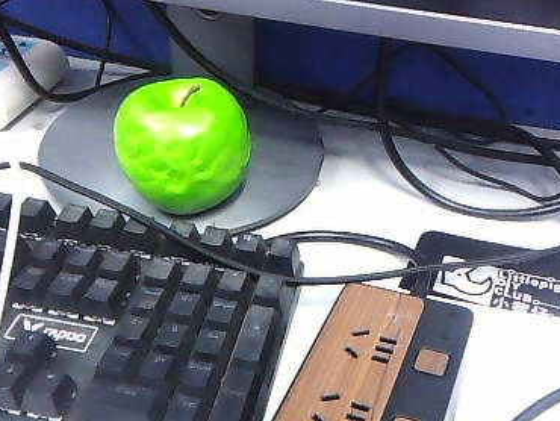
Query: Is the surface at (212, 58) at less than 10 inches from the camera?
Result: no
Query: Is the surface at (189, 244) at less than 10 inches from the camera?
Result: no
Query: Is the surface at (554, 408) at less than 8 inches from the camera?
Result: no
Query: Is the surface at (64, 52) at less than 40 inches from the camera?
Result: yes
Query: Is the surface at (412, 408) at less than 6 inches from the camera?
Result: no
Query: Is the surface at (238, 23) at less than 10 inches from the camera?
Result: no
